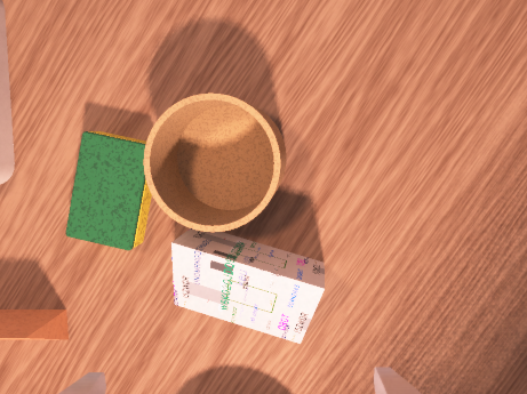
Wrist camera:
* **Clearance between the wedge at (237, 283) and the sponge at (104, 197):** 1.7 in
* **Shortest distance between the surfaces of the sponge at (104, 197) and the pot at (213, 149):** 0.4 in
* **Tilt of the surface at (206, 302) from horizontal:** 45°
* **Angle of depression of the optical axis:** 80°
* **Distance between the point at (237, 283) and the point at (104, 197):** 5.4 in
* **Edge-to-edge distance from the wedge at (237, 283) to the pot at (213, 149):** 0.6 in
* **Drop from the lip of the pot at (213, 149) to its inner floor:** 2.9 in
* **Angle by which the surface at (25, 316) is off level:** 90°
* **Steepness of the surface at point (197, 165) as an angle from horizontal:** 0°
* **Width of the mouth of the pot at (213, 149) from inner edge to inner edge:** 3.7 in
